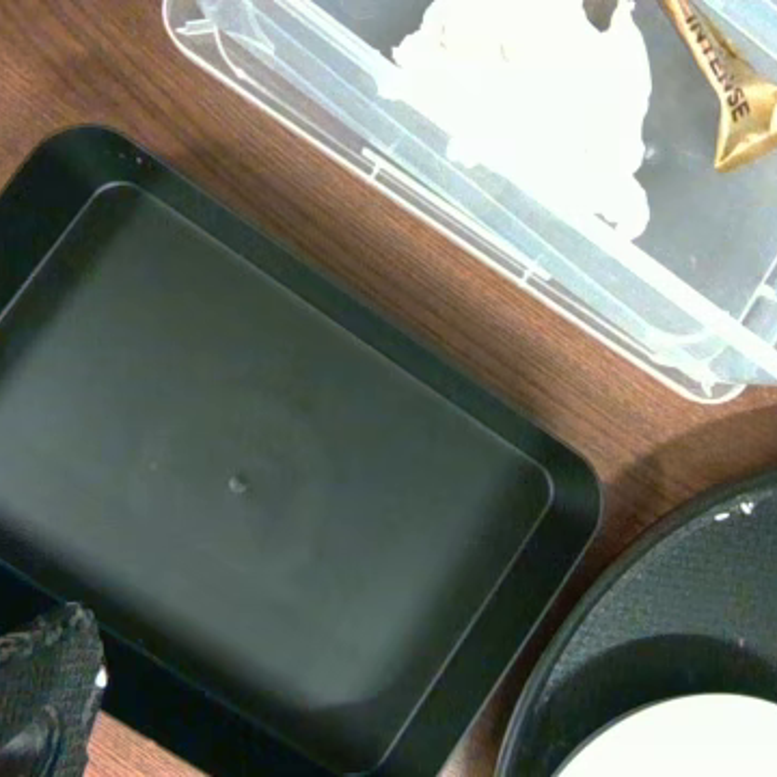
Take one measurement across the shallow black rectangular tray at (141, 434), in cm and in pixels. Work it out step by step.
Real size ≈ 17.8 cm
Edge pixels: (106, 627), (342, 291)
Apparent size = √((342 − 106)² + (627 − 291)²) = 411 px
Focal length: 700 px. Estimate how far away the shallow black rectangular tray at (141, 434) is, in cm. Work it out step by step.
Distance from the camera = focal length × real size ÷ apparent size = 700 × 17.8 ÷ 411 = 30.3 cm
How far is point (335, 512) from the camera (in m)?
0.32
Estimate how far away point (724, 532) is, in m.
0.34
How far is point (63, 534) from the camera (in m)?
0.30
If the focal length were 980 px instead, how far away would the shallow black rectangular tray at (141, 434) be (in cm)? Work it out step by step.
Distance from the camera = focal length × real size ÷ apparent size = 980 × 17.8 ÷ 411 = 42.4 cm
